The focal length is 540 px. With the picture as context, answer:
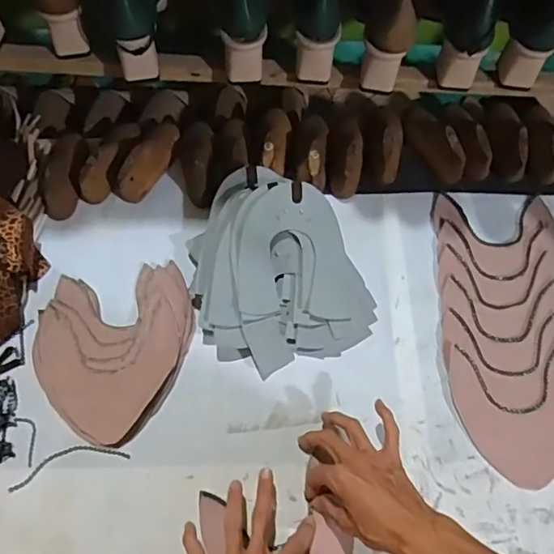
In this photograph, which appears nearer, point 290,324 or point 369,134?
point 290,324

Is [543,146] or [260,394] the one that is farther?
[543,146]

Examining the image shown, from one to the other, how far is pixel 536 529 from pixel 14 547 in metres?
0.567

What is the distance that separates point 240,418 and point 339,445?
5.30 inches

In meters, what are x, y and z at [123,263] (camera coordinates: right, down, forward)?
(-0.203, -0.018, 0.717)

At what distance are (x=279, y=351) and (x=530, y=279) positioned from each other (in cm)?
34.8

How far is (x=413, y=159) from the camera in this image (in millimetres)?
791

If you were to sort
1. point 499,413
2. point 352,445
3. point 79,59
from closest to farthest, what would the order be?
1. point 352,445
2. point 499,413
3. point 79,59

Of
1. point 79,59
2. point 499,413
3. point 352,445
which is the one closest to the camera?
point 352,445

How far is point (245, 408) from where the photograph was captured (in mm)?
648

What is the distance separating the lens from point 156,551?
1.912 ft

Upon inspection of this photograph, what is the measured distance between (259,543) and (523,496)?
30.9 cm

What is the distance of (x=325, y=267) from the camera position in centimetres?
66.6

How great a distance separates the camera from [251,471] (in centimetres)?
62.0

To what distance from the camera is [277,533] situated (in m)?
0.590

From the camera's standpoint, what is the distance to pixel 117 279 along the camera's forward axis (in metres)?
0.705

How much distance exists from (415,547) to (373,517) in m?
0.047

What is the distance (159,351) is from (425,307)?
0.342 meters

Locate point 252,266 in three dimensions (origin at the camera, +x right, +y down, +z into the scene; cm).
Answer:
(-3.0, -1.3, 65.7)

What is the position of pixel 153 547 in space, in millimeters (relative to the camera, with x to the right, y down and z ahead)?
(-133, 293, 585)

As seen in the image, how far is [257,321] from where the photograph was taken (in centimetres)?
65.8

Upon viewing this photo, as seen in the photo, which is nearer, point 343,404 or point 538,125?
point 343,404

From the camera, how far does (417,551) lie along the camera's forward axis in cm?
46.4
